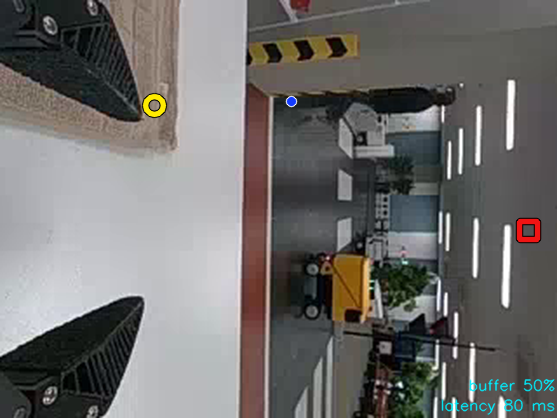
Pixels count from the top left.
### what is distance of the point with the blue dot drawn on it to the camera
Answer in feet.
It's about 12.5 feet away.

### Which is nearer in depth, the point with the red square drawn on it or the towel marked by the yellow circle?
That's the towel marked by the yellow circle.

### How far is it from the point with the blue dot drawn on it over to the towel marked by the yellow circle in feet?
Approximately 11.8 feet.

